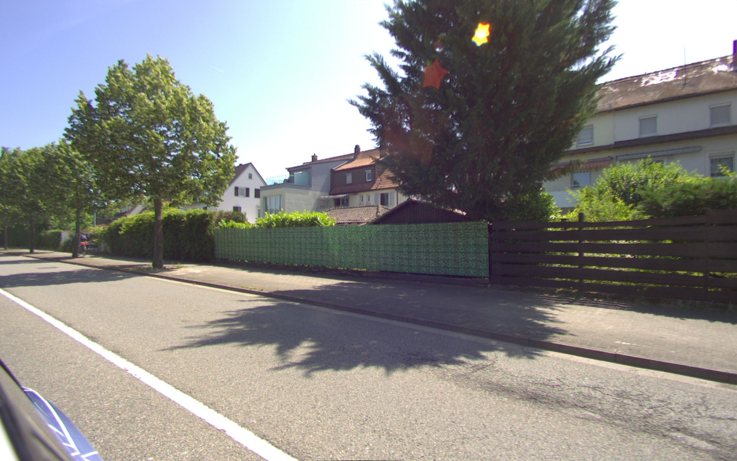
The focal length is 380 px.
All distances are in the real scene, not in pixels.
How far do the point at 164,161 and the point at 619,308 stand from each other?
16116mm

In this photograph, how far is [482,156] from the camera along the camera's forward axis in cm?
837

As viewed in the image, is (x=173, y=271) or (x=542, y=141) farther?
(x=173, y=271)

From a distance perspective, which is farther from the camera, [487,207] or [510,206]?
[487,207]

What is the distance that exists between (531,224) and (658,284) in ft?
8.58

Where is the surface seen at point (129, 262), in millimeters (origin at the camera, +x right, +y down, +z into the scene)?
(-12689, 1738, 20882)

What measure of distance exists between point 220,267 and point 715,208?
1673 centimetres

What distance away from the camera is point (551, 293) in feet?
28.3

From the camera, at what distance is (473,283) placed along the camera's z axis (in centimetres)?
985

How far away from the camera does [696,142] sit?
21124mm

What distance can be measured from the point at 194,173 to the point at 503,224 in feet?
42.6

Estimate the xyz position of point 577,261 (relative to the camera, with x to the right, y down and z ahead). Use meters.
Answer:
(4.67, 0.68, 8.32)

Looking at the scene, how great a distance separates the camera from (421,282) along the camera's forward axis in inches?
427

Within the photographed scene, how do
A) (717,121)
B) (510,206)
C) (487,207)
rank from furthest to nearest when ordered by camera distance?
1. (717,121)
2. (487,207)
3. (510,206)

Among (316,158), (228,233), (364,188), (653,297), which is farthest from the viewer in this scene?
(316,158)

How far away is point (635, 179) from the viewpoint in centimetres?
1799

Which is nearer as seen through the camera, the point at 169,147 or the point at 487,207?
the point at 487,207

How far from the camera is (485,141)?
7.73 m

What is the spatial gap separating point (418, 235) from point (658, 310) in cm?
571

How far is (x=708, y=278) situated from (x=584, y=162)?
3.29 metres

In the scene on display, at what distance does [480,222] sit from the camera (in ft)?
33.6

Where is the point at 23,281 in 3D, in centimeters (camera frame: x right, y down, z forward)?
(-1147, 171, 1296)

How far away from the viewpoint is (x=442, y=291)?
9573mm
